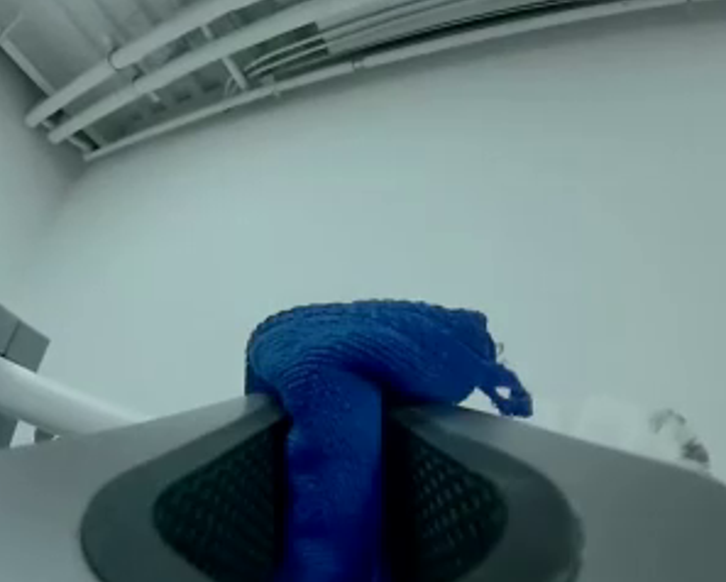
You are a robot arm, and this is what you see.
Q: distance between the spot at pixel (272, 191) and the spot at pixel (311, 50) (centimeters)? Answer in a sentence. In the real scene, the spot at pixel (272, 191) and the spot at pixel (311, 50) are separated by 70.9 cm, point to point.
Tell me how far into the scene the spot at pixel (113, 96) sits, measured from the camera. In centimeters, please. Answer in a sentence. In this image, the depth of the spot at pixel (113, 96) is roughly 145.8 cm.
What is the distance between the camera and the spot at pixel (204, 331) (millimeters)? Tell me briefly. The spot at pixel (204, 331) sits 1069 mm from the camera.
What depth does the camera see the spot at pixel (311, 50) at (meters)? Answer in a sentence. Looking through the camera, the spot at pixel (311, 50) is about 1.364 m away.
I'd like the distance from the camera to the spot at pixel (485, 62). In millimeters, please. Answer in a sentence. The z-distance from the camera to the spot at pixel (485, 62) is 1174 mm.
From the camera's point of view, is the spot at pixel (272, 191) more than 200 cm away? No.
